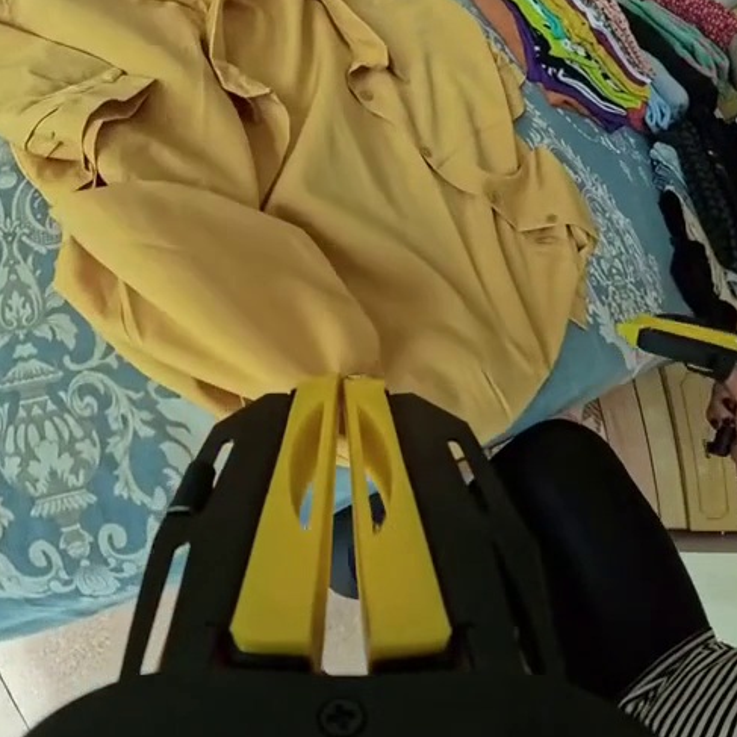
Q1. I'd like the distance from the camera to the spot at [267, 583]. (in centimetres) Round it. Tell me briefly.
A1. The depth is 7 cm.

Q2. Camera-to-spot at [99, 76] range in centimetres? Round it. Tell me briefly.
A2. Looks like 28 cm.

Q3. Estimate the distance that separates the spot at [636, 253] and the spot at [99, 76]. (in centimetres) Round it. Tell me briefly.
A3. Close to 90 cm.

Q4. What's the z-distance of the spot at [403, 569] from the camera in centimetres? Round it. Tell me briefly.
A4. Approximately 7 cm.

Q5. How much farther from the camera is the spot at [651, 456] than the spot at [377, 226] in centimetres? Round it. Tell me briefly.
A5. Roughly 123 cm.

